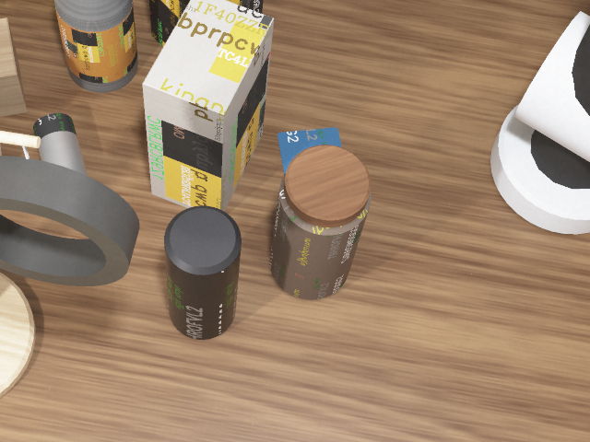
I'm about to grab the jar. How wide is it? Reply in plain English.
0.064 meters
With the gripper opened to 0.03 meters, will the can fit between the fingers? True or false?
false
Tell me the distance from the viewpoint to the can. Reply in plain English.
I'd say 0.709 meters.
